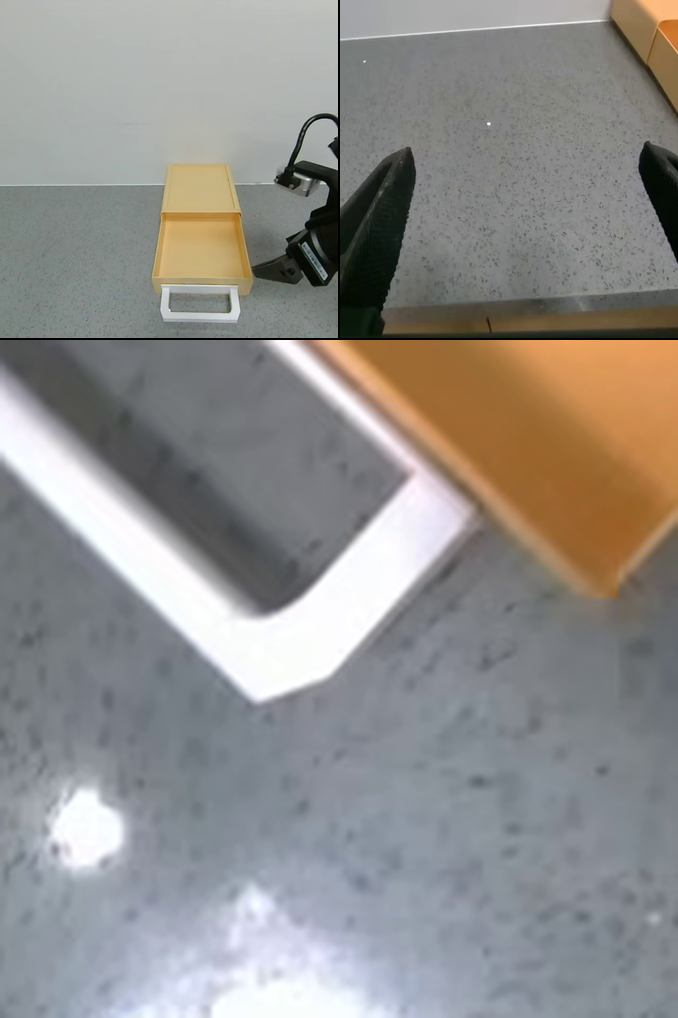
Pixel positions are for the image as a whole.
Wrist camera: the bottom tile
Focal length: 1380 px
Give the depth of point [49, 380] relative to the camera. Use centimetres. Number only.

31.0

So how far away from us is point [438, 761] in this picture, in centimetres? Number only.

29.8

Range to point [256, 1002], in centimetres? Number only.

30.5

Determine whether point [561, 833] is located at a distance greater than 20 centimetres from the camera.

Yes.

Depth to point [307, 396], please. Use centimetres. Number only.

30.2

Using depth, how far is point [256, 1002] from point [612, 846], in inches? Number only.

3.4

